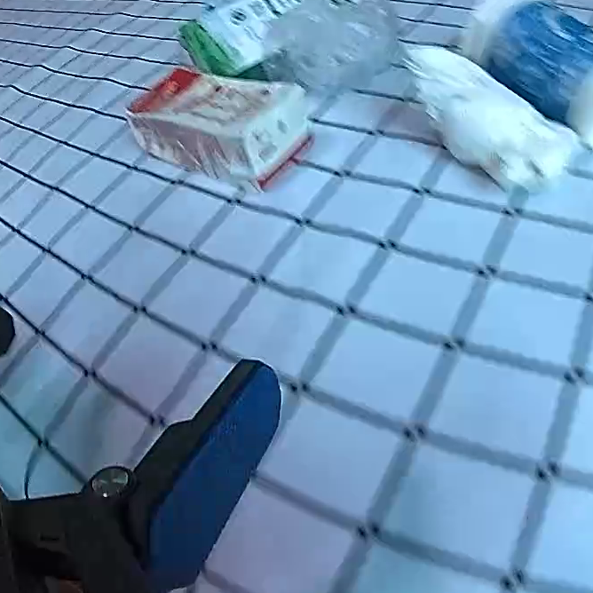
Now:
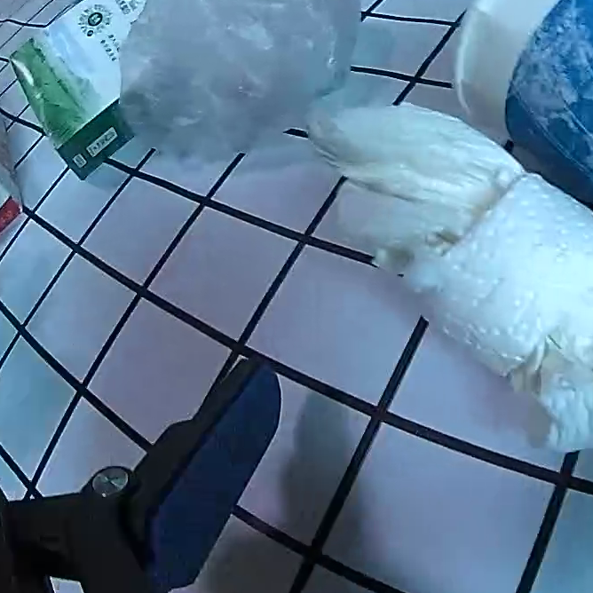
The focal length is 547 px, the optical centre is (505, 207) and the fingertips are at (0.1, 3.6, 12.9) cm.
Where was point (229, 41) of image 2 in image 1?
[346, 31]
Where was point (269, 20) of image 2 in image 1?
[366, 24]
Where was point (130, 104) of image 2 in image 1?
[272, 63]
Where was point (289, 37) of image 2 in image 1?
[374, 35]
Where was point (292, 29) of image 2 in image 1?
[375, 31]
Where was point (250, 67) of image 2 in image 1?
[356, 46]
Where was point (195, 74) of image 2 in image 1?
[321, 47]
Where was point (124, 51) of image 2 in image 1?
[265, 35]
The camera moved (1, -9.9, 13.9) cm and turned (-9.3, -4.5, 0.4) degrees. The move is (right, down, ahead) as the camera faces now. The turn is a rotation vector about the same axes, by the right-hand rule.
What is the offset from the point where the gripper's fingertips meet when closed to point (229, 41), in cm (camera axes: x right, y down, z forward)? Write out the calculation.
Same point in image 1: (346, 31)
Lens distortion: too large to triangulate
Depth by eye ≈ 14.8 cm
Right of the camera ≈ -8.6 cm
Down from the camera ≈ -5.2 cm
Offset = (right, down, depth) - fingertips = (-8.6, -5.2, 14.8) - (0.1, 3.6, 12.9) = (-8.7, -8.8, 1.9) cm
Between the fingers? no
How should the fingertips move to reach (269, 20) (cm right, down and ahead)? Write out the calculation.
Same point in image 1: (366, 24)
Lens distortion: significant, but it mostly cancels in the depth
Corrected for the turn = (366, 24) rotated by (9.3, 4.5, -0.4) degrees = (401, -76)
Disparity in x = 401 - 269 = 132 px
Pixels from centre = 401 - 505 = -104 px
Depth = (focal length * move right - pixels from centre * move ahead) / disparity = (547 * 1 - (-104) * 13.9) / 132 = (547 - (-1445.6)) / 132 = 1992.6 / 132 = 15.1 cm
Right of the camera ≈ -7.4 cm
Down from the camera ≈ -5.8 cm
Offset = (right, down, depth) - fingertips = (-7.4, -5.8, 15.1) - (0.1, 3.6, 12.9) = (-7.5, -9.4, 2.2) cm
Between the fingers? no
